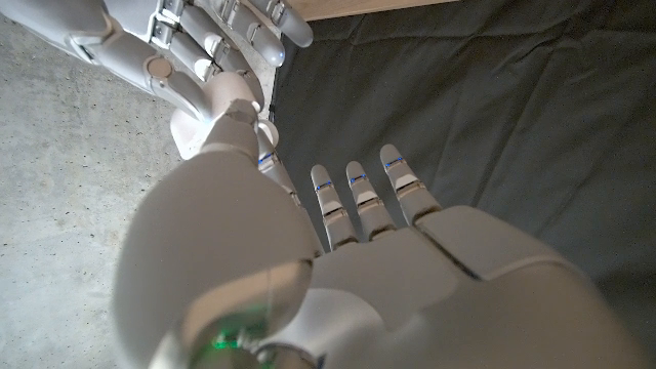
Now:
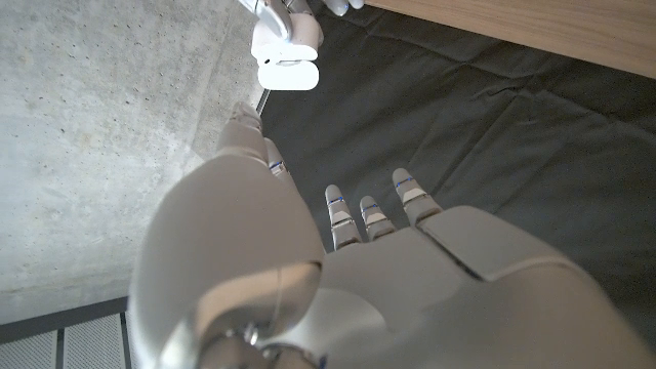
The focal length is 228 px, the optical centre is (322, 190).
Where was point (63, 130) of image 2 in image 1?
[92, 235]
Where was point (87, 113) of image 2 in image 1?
[110, 212]
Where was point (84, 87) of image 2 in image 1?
[102, 190]
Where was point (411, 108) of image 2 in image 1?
[423, 105]
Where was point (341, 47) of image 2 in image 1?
[330, 67]
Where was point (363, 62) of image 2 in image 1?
[356, 74]
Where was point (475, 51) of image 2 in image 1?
[481, 19]
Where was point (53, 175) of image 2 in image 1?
[93, 279]
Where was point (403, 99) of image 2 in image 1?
[411, 99]
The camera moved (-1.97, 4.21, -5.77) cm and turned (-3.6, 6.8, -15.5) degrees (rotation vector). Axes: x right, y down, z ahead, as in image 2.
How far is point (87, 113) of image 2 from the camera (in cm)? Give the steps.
In image 1: (110, 212)
Lens distortion: small
With the camera's turn undone = (110, 212) rotated by (3.6, -6.8, 15.5) degrees = (56, 131)
Disparity in x = 56 - 87 = -31 px
Pixels from centre = 56 - 322 = -266 px
Depth = (focal length · move right - pixels from centre · move ahead) / disparity = (228 · (-1.97) - (-266) · (-5.77)) / (-31) = (-449.16 - 1534.82) / (-31) = -1983.98 / (-31) = 64.0 cm
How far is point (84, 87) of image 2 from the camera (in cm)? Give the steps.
In image 1: (102, 190)
Lens distortion: small, but non-square pixels can throw off triangulation
Depth ≈ 61.4 cm
